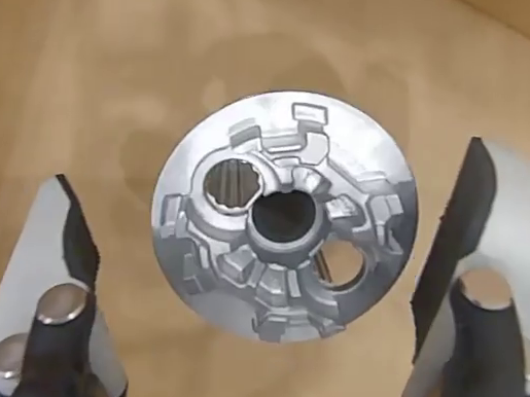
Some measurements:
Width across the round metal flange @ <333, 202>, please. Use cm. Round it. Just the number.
7
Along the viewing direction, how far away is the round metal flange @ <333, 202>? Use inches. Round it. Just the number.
5
